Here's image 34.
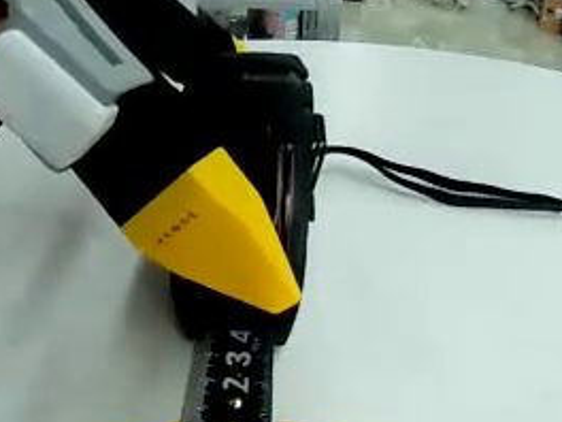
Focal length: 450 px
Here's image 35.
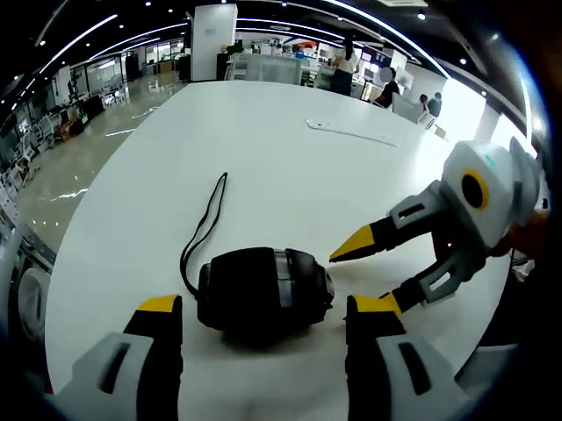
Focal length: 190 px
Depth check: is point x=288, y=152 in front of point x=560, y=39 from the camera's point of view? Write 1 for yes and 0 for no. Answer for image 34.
1

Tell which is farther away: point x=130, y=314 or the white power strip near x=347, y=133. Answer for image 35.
the white power strip near x=347, y=133

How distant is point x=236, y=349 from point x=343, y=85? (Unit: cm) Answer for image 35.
~321.1 centimeters

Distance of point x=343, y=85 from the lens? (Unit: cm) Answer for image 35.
~227.0 centimeters

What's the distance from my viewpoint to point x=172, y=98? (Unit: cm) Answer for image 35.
~53.0 centimeters

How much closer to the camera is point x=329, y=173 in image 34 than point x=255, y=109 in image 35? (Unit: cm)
22.7 centimeters

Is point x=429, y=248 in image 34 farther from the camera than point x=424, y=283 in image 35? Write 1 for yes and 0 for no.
1

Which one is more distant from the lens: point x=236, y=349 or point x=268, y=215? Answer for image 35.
point x=268, y=215

